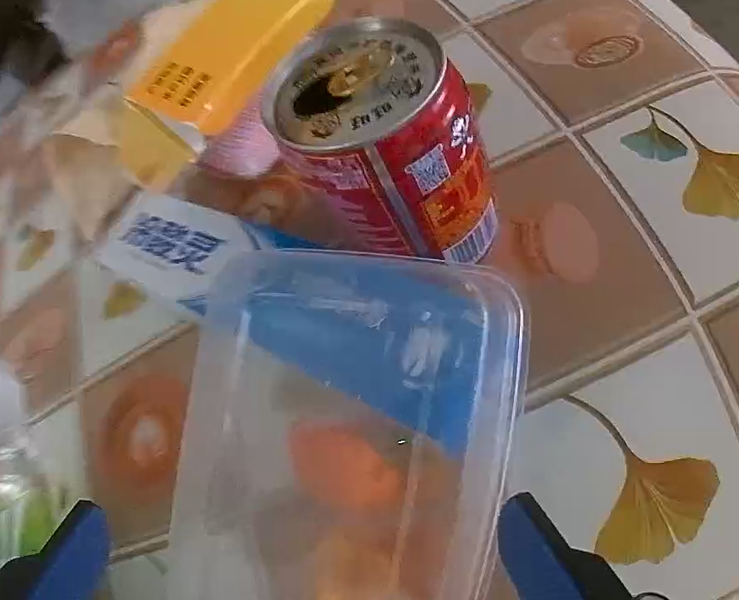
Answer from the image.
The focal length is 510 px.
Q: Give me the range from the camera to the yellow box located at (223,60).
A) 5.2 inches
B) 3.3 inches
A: A
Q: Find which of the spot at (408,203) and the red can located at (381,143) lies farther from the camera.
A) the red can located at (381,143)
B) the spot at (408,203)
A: B
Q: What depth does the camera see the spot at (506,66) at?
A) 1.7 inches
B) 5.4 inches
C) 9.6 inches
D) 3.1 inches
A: C
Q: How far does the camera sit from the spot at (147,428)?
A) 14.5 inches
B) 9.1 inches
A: B
